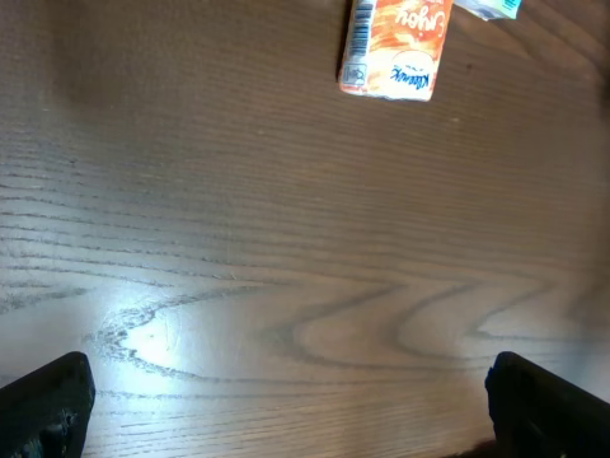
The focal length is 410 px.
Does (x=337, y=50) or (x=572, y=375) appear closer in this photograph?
(x=337, y=50)

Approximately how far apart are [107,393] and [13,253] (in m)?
0.105

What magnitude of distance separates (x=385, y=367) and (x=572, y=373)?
0.993 feet

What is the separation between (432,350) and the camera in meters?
0.379

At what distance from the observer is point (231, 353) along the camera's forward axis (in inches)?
11.13

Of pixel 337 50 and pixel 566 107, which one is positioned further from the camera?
pixel 566 107

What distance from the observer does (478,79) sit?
11.93 inches

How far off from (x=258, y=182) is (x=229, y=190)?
0.74 inches

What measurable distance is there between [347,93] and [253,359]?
0.191m

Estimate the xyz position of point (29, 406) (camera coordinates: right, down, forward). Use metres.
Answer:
(-0.049, 0.032, 0.071)

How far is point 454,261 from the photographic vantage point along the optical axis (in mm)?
353

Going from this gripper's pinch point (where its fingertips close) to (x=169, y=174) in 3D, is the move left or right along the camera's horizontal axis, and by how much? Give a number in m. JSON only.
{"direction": "left", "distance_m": 0.070}

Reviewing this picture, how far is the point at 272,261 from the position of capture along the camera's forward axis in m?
0.274

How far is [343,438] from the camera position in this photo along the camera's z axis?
0.363 m

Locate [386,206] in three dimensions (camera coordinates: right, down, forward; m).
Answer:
(0.059, -0.016, 0.303)

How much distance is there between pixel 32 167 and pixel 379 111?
0.671 ft

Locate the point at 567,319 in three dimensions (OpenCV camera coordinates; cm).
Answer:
(29.0, 10.1, 46.6)

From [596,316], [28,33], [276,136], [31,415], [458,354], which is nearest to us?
[31,415]

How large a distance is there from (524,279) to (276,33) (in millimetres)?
327

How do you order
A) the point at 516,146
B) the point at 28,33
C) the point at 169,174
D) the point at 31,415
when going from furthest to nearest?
1. the point at 516,146
2. the point at 169,174
3. the point at 28,33
4. the point at 31,415

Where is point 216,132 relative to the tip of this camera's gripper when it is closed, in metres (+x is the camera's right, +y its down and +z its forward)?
(-0.045, -0.088, 0.136)

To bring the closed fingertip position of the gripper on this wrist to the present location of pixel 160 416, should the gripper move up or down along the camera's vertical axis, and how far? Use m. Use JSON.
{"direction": "down", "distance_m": 0.093}

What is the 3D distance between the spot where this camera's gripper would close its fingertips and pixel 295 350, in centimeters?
21.9

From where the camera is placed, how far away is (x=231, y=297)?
269 millimetres

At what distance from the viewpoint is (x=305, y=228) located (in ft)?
0.910

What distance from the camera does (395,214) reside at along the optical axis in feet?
1.012

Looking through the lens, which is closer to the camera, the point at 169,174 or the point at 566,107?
the point at 169,174
